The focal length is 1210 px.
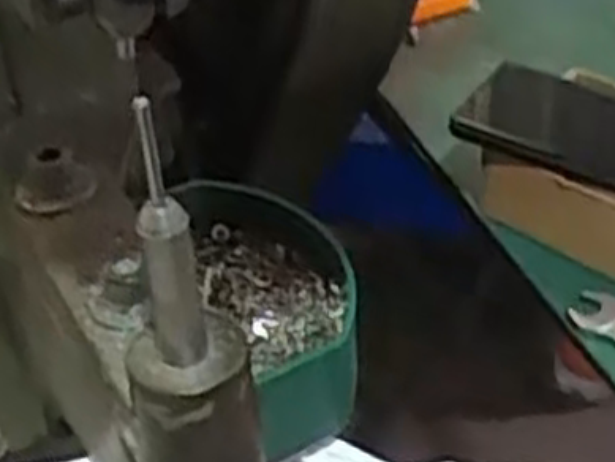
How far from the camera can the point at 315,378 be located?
0.509 m

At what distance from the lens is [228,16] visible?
0.753 metres

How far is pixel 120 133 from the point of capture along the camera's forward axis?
558 mm

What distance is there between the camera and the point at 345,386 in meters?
0.521

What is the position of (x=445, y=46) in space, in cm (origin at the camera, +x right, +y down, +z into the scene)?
(9.2, -12.3, 80.4)

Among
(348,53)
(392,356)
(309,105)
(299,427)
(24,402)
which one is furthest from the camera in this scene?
(392,356)

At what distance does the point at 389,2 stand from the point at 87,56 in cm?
22.7

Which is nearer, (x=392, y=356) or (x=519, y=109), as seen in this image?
(x=519, y=109)

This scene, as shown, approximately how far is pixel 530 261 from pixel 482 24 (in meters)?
0.240

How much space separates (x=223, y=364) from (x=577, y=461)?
1762 millimetres

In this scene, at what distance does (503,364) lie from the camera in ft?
5.837

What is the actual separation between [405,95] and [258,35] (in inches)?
3.93

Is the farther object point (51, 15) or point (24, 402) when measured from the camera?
point (24, 402)

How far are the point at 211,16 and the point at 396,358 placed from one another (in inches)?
43.74

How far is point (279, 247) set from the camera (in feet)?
1.817

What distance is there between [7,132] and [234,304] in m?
0.126

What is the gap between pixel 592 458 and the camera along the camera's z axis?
6.678ft

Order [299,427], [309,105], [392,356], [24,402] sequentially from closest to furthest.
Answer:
[299,427], [24,402], [309,105], [392,356]

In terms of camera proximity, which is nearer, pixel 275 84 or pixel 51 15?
pixel 51 15

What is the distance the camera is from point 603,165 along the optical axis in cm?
78.3

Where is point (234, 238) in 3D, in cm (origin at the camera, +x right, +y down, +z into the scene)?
(-3.4, 0.3, 56.6)

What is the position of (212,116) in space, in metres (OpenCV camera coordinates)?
(-0.068, -0.082, 0.868)

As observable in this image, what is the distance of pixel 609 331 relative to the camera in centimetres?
64.7
